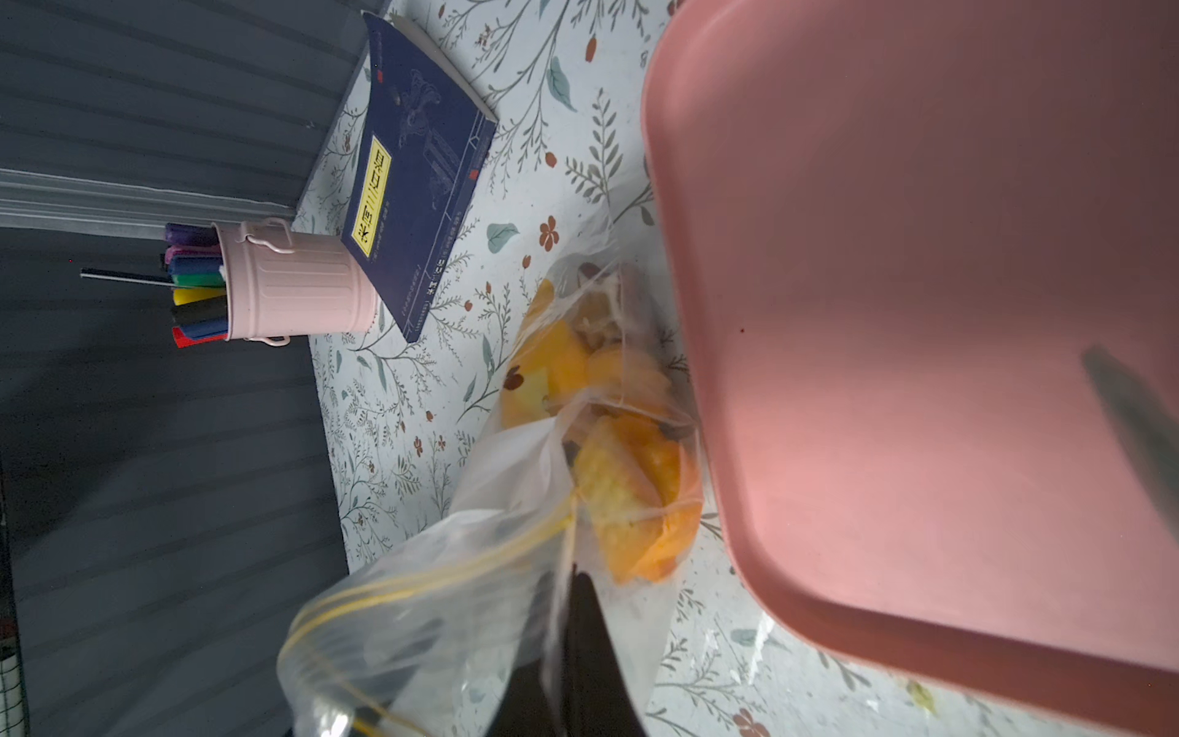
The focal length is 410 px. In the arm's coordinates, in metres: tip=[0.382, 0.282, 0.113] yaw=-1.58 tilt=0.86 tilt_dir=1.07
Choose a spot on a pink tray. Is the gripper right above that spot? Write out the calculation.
Pink tray: at (915, 167)
Going straight down, the gripper lands at: (746, 485)
Error right in the image ≈ 0.044 m
Error up in the image ≈ 0.100 m
Image right, in the arm's axes = (cos(yaw), sin(yaw)) = (cos(-1.58), sin(-1.58)) = (-0.009, -1.000)
Image up, in the arm's axes = (-sin(yaw), cos(yaw)) = (1.000, -0.009)
Move = error right × image right + error up × image up = 0.044 × (-0.009, -1.000) + 0.100 × (1.000, -0.009) = (0.100, -0.045) m
Goal = tip + move = (0.382, 0.282) + (0.100, -0.045) = (0.482, 0.237) m
Distance to move = √(0.100² + (-0.045)²) = 0.110 m
Lined up (within 0.02 m)? 0.110 ≥ 0.02, so no
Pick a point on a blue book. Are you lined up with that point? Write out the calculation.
Blue book: at (427, 124)
Going straight down, the gripper lands at: (746, 485)
Error right in the image ≈ -0.207 m
Error up in the image ≈ 0.177 m
Image right, in the arm's axes = (cos(yaw), sin(yaw)) = (cos(-1.58), sin(-1.58)) = (-0.009, -1.000)
Image up, in the arm's axes = (-sin(yaw), cos(yaw)) = (1.000, -0.009)
Move = error right × image right + error up × image up = -0.207 × (-0.009, -1.000) + 0.177 × (1.000, -0.009) = (0.179, 0.205) m
Goal = tip + move = (0.382, 0.282) + (0.179, 0.205) = (0.561, 0.487) m
Distance to move = √(0.179² + 0.205²) = 0.272 m
Lined up (within 0.02 m)? 0.272 ≥ 0.02, so no
